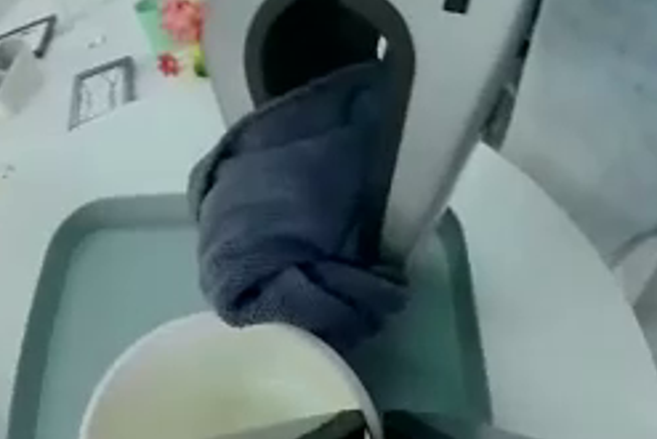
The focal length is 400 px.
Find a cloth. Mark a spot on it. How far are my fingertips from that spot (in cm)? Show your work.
Where the fingertips would meet: at (395, 401), depth ≈ 11.0 cm
Cloth: at (283, 195), depth ≈ 11.3 cm
Forward = object depth - fingertip depth = 11.3 - 11.0 = 0.3 cm
Right of the fingertips ≈ -3.2 cm
Down from the fingertips ≈ -5.9 cm
Total distance = √(forward² + right² + down²) = √(0.3² + (-3.2)² + (-5.9)²) = 6.7 cm
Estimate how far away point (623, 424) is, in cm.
17.2
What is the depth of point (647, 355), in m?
0.189
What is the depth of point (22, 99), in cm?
57.5
